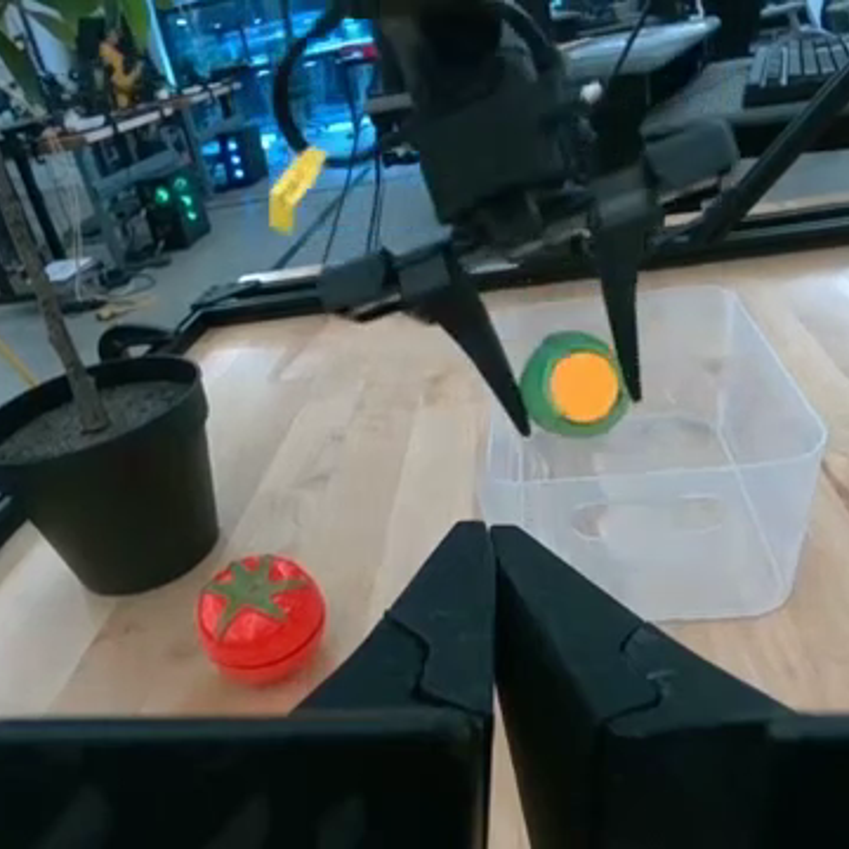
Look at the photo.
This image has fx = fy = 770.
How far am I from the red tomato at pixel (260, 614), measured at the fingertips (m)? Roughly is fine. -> Distance is 0.23 meters.
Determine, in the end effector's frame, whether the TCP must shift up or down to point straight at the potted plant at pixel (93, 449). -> It's down in the gripper's frame.
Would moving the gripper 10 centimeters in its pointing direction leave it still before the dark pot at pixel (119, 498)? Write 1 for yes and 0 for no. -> 1
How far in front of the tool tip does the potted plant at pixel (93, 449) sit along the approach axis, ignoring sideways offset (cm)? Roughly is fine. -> 23 centimeters.
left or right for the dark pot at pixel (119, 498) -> Should be left.
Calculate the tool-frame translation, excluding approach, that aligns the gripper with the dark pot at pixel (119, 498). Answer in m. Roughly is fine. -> Move 0.16 meters to the left and 0.10 meters down.
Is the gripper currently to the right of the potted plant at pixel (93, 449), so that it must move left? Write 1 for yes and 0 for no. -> 1
